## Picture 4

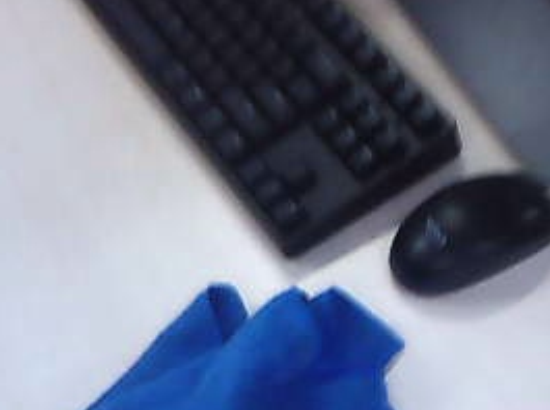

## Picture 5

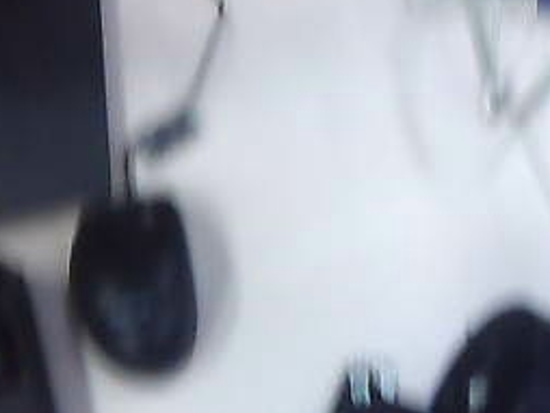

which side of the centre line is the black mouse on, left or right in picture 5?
left
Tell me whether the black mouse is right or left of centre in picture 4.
right
